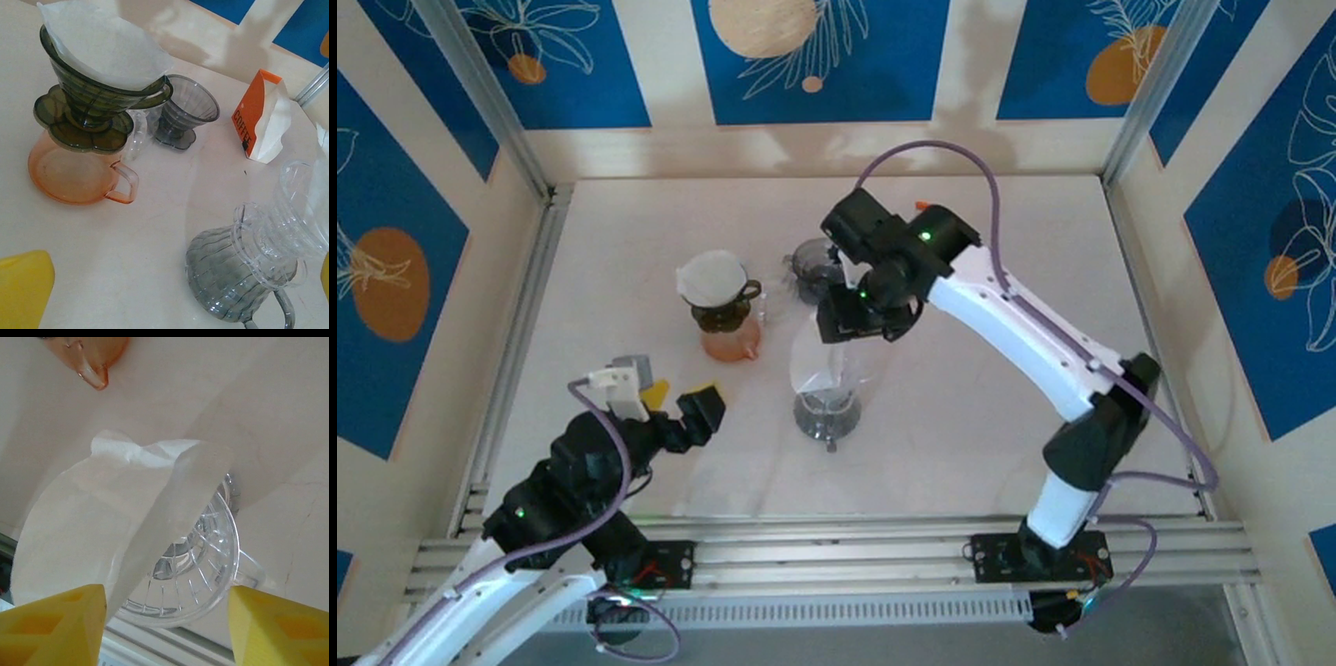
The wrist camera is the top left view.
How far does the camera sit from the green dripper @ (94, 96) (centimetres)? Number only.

21.4

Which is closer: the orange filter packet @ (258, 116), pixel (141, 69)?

pixel (141, 69)

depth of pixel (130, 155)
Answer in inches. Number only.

14.0

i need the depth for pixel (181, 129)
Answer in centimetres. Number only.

44.0

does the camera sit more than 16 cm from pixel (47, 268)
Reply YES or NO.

NO

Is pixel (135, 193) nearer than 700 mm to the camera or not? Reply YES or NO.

YES

